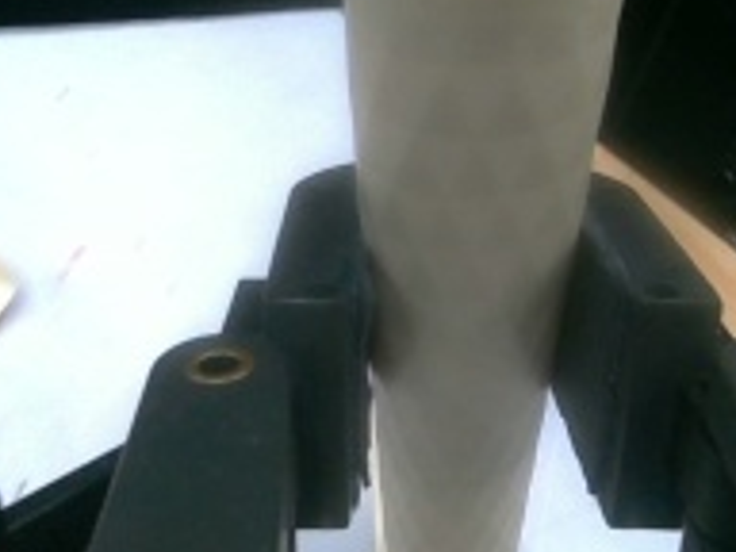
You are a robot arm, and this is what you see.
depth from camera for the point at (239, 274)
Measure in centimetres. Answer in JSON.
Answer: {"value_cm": 33.2}
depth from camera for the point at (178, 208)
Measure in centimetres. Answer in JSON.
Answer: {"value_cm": 35.6}
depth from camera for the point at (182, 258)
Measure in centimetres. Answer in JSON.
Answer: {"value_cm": 33.2}
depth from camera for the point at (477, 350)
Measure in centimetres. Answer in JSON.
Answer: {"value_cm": 9.0}
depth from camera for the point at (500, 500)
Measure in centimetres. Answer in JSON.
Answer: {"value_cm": 11.3}
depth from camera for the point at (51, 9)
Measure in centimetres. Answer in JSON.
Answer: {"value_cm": 91.2}
